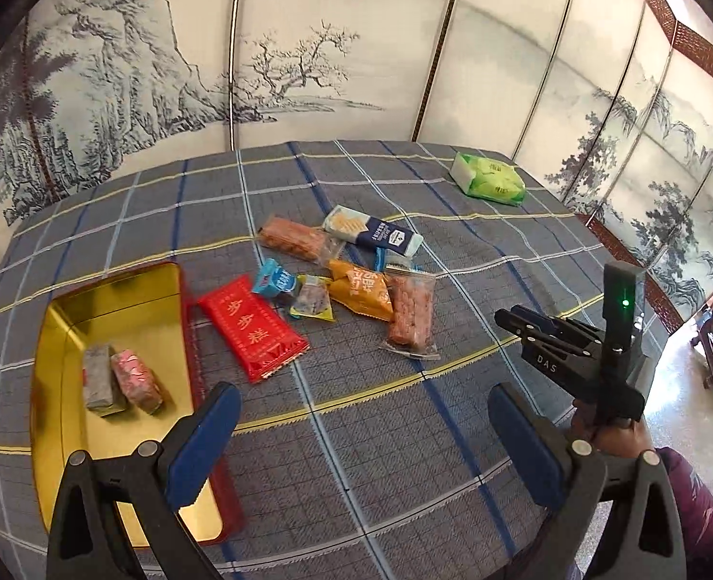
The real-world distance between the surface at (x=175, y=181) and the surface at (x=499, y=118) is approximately 97.1 centimetres.
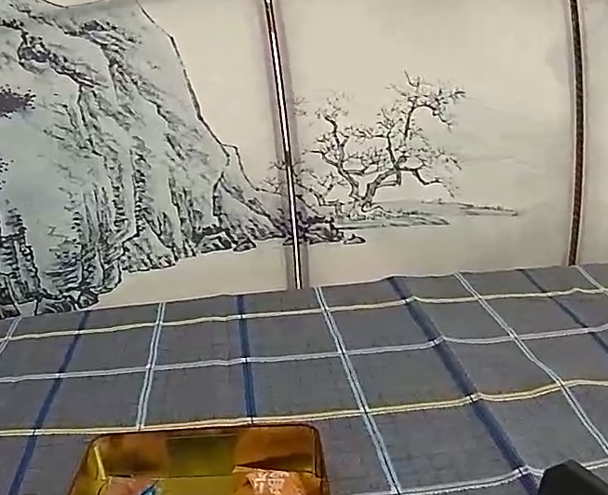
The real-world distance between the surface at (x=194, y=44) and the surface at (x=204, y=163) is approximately 18.0 centimetres.
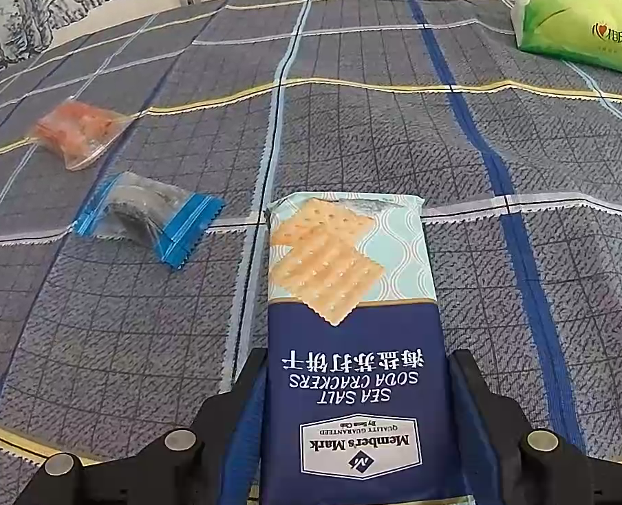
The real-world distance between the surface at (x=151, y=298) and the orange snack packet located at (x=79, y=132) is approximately 15.5 centimetres.
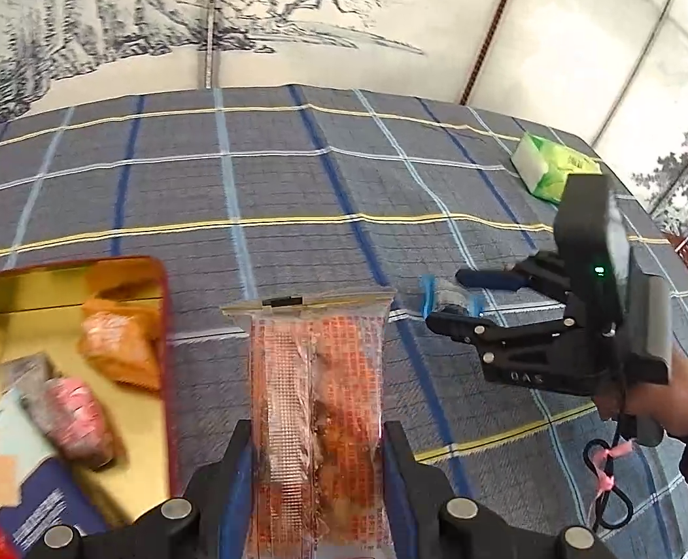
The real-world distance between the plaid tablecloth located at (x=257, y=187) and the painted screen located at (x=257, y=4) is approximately 39.5 centimetres.
